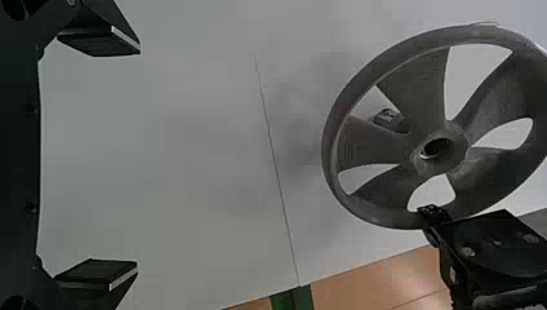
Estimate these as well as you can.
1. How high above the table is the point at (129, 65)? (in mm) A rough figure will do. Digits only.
0
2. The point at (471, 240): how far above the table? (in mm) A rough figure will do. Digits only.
213
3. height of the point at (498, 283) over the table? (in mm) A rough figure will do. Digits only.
257
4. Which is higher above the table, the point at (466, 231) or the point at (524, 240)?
point at (524, 240)
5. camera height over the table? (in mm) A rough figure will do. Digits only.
421
